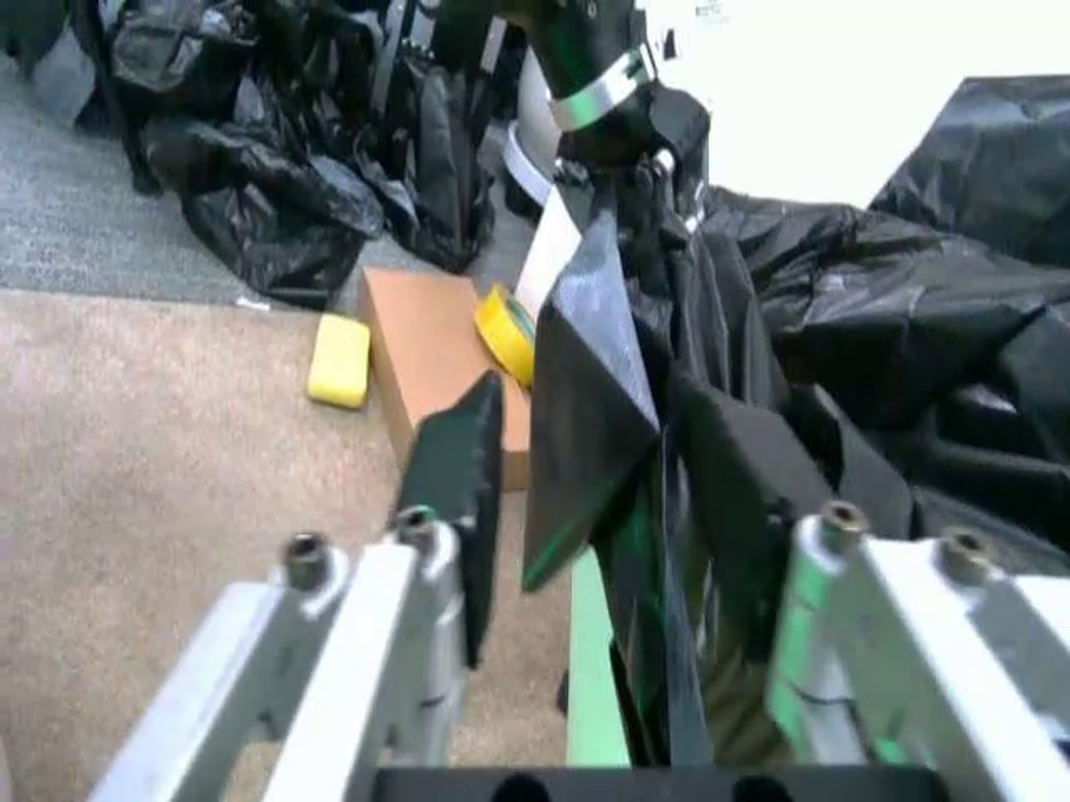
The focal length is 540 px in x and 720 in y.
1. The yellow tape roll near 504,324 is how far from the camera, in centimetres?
76.0 cm
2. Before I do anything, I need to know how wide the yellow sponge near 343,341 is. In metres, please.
0.065 m
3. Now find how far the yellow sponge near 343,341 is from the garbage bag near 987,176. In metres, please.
0.646 m
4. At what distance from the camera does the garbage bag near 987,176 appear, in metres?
0.350 m
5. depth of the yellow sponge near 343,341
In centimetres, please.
70.0 cm
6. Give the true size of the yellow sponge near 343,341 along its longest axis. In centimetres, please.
10.6 cm
